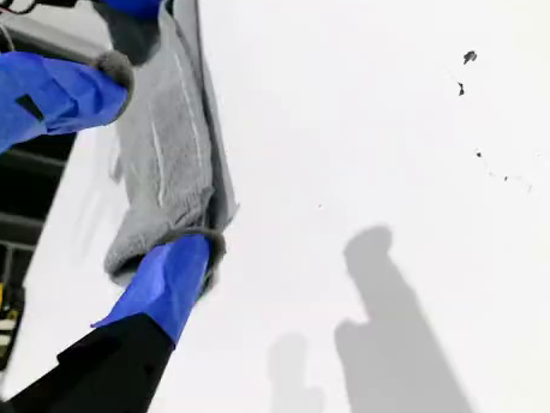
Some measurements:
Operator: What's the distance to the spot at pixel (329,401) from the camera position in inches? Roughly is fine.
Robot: 6 inches
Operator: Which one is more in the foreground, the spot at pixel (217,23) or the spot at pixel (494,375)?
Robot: the spot at pixel (494,375)
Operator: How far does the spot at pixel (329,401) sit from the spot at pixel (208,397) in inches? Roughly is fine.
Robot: 3 inches
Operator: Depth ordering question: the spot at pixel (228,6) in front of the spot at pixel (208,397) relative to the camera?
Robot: no
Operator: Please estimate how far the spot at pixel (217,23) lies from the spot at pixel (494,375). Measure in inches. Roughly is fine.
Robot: 10 inches
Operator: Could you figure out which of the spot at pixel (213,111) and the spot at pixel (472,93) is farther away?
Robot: the spot at pixel (213,111)
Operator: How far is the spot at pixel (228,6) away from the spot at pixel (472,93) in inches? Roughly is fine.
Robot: 8 inches
